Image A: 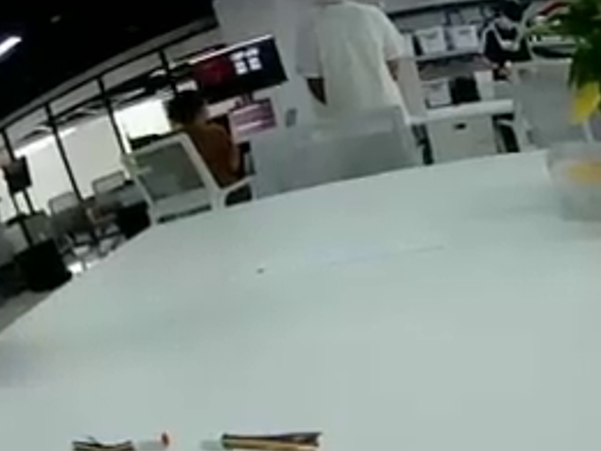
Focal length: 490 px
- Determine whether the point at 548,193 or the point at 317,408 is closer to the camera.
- The point at 317,408.
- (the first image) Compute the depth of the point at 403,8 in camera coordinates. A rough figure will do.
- 5.25 m.
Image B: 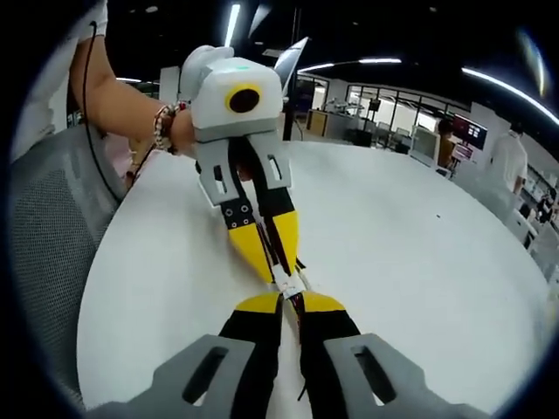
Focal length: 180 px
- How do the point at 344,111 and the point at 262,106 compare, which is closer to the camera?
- The point at 262,106.
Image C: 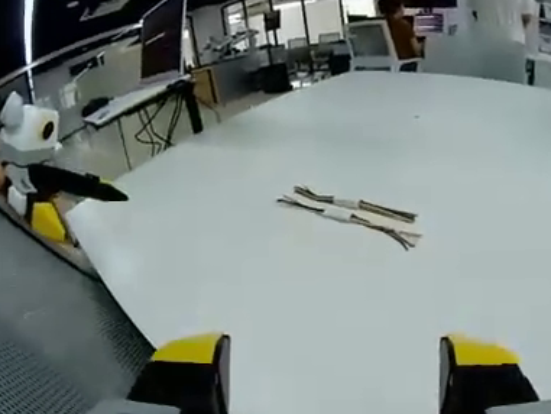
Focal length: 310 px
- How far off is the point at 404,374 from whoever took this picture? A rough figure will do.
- 0.17 m.
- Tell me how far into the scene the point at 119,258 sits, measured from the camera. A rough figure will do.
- 0.36 m.
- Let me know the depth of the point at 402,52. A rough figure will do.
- 2.17 m.
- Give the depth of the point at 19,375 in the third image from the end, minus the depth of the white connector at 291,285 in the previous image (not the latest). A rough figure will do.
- 0.40 m.
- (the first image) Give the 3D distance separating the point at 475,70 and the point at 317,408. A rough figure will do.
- 5.94 m.
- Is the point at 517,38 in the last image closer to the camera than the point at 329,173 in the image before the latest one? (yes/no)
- No.
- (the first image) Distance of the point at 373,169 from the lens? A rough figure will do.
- 1.41 m.
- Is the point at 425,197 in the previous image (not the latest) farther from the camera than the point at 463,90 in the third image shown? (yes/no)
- No.
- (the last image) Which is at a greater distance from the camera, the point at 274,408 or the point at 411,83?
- The point at 411,83.
